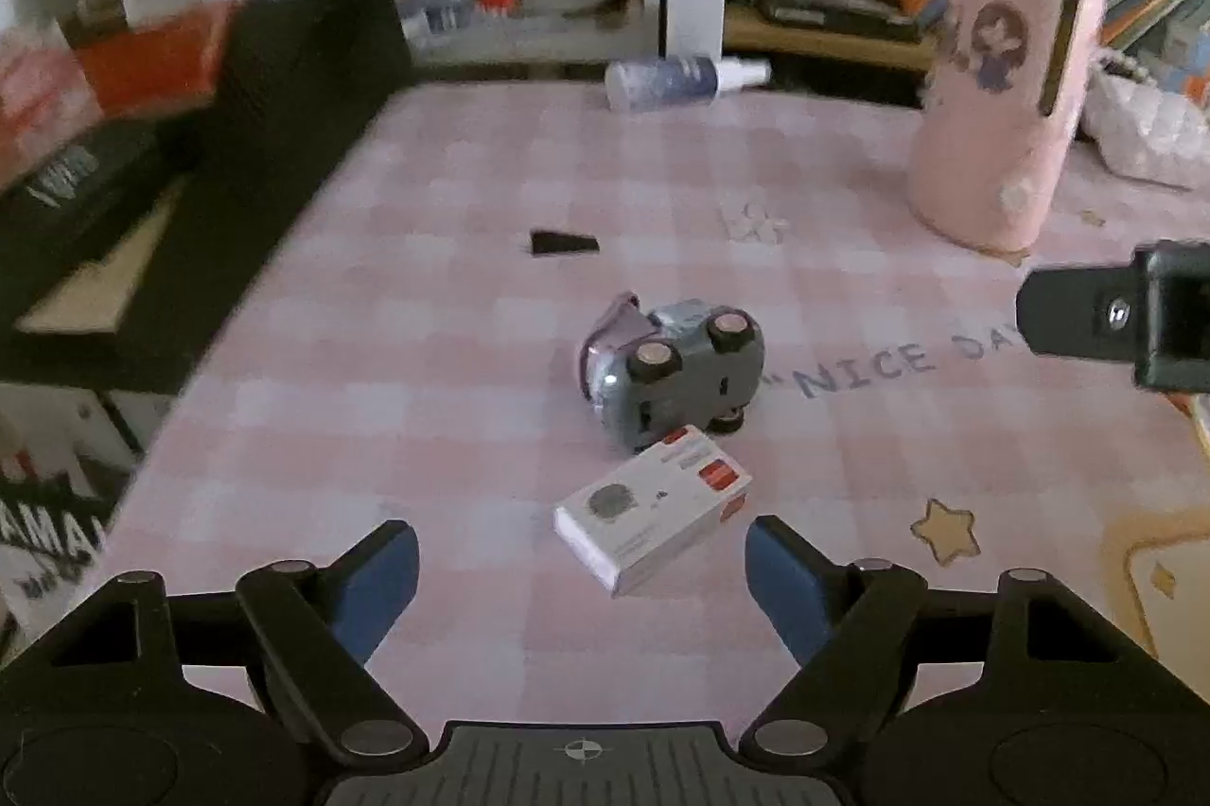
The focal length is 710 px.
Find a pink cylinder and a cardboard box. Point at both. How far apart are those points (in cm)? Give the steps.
Pink cylinder: at (1017, 38), depth ≈ 25.8 cm
Cardboard box: at (639, 516), depth ≈ 21.0 cm
Difference across the image ≈ 26.8 cm
Depth difference = 25.8 - 21.0 = 4.8 cm
Total distance = √(difference across the image² + depth difference²) = √(26.8² + 4.8²) = 27.2 cm
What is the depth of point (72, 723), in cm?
5.2
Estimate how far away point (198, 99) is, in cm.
37.9
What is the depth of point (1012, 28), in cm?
25.8
